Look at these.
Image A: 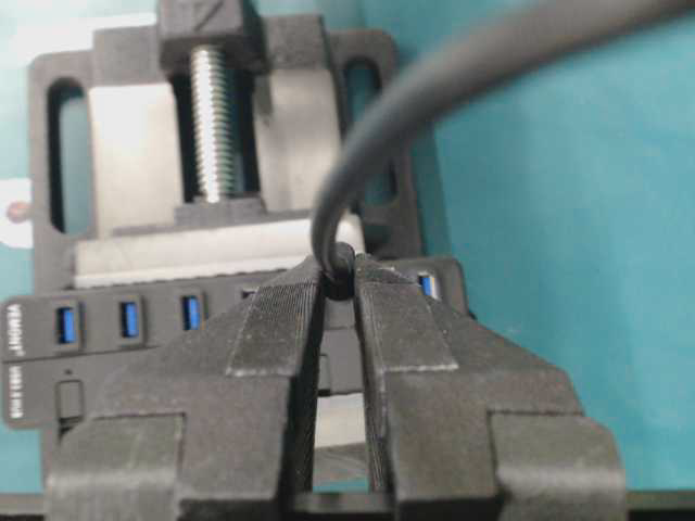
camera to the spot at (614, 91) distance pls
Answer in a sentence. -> The camera is separated from the spot at (614, 91) by 0.331 m.
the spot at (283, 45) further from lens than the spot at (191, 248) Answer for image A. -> Yep.
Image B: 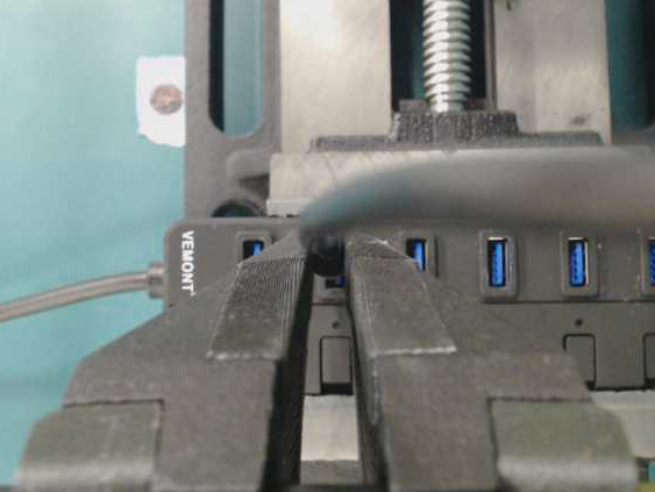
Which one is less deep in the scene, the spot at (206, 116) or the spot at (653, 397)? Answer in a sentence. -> Of the spot at (653, 397) and the spot at (206, 116), the one nearer the lens is the spot at (653, 397).
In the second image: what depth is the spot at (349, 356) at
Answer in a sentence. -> In camera coordinates, the spot at (349, 356) has a depth of 0.193 m.
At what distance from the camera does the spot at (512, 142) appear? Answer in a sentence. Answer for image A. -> Seen from the camera, the spot at (512, 142) lies at a depth of 0.324 m.
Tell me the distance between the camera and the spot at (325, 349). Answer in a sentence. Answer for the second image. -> In camera coordinates, the spot at (325, 349) has a depth of 0.194 m.
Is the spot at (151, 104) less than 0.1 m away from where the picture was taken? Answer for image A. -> Nope.
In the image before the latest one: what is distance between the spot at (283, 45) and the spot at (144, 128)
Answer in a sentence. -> From the spot at (283, 45) to the spot at (144, 128) it is 0.068 m.
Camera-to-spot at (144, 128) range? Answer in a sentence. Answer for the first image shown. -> The distance between the camera and the spot at (144, 128) comes out to 0.280 m.
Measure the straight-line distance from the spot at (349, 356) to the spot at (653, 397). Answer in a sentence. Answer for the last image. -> Measured point to point, the spot at (349, 356) and the spot at (653, 397) are 0.079 m apart.
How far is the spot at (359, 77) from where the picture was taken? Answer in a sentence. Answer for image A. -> Seen from the camera, the spot at (359, 77) lies at a depth of 0.325 m.
